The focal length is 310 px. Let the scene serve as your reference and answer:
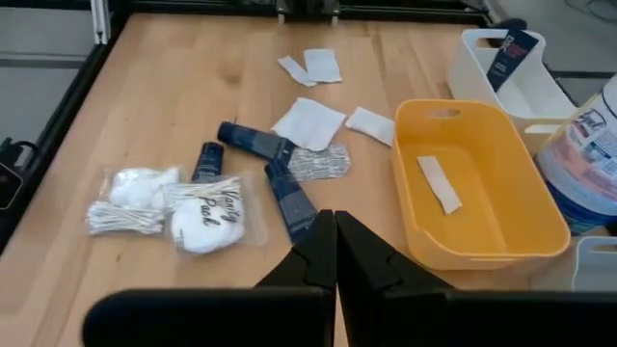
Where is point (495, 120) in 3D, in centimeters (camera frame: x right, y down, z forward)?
(23.8, -6.4, 39.4)

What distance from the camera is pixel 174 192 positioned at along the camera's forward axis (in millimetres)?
351

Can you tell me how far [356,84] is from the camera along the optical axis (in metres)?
0.524

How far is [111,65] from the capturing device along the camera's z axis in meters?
0.520

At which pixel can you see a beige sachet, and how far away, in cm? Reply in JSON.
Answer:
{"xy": [439, 183], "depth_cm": 40.9}

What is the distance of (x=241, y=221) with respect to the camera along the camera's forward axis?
0.353 m

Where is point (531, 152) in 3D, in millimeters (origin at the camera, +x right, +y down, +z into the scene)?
(308, -25, 425)

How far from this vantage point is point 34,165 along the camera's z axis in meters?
0.393

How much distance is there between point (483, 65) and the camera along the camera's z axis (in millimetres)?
533

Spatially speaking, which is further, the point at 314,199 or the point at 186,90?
the point at 186,90

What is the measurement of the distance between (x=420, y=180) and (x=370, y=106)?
0.492 feet

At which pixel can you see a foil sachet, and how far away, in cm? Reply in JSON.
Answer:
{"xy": [318, 161], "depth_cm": 42.6}

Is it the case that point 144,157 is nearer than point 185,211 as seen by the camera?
No

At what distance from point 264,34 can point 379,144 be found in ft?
1.053

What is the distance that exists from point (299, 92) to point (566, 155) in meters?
0.354

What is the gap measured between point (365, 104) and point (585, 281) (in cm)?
35.0

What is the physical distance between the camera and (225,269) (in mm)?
337

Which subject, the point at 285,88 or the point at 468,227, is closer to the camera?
the point at 468,227

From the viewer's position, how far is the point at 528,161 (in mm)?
347
